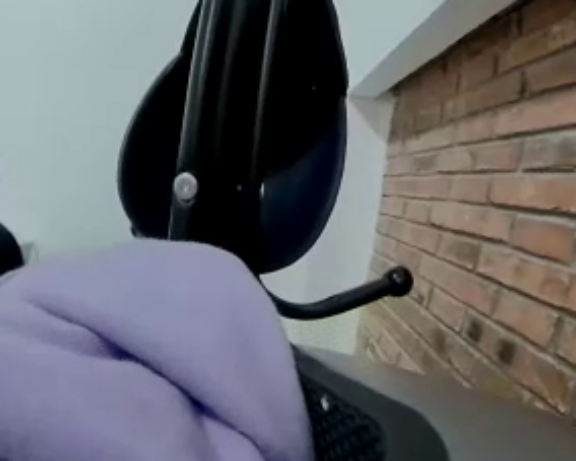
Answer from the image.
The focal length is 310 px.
- the dark bag located at column 303, row 167 z distance from camera: 18 cm
- point column 120, row 179 depth (from camera): 16 cm
- point column 78, row 33 depth value: 89 cm
